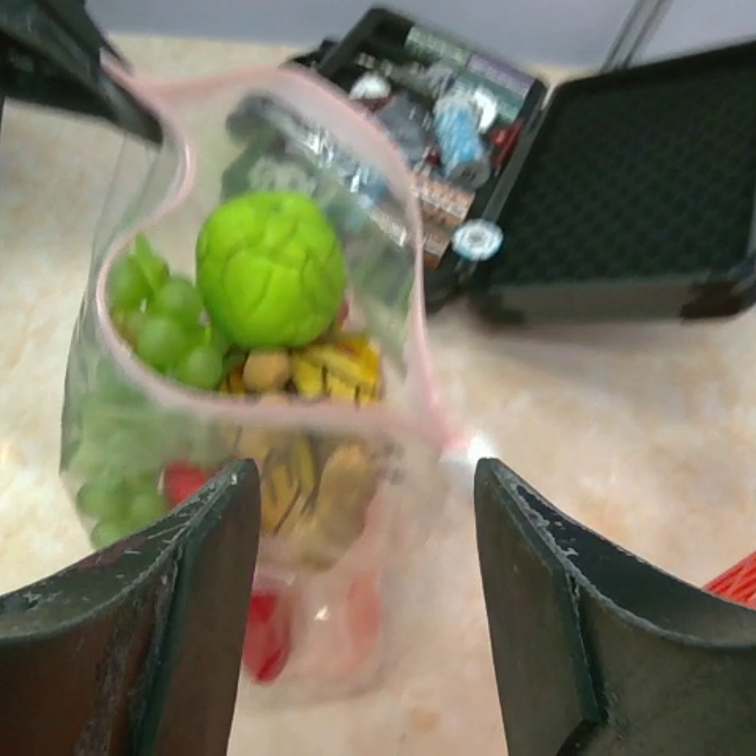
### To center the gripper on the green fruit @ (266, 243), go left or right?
left

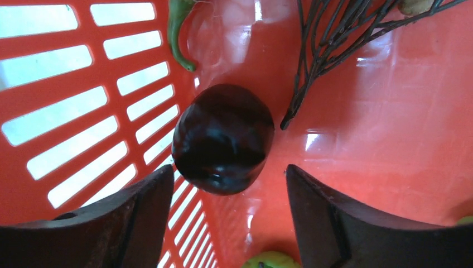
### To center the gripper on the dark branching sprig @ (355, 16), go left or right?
right

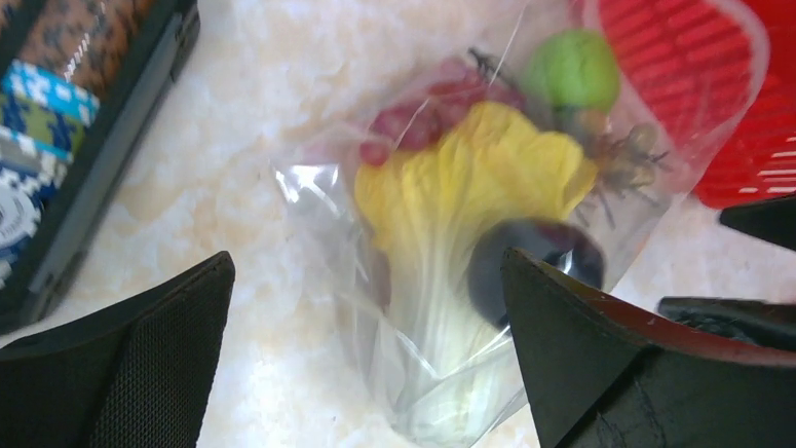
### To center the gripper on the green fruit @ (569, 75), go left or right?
right

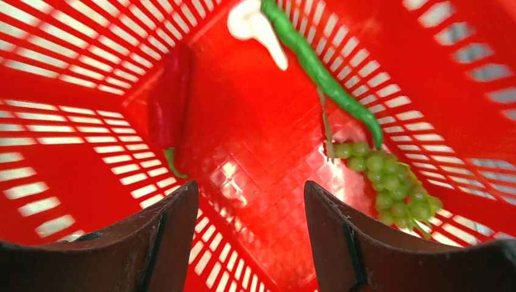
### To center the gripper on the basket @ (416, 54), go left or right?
right

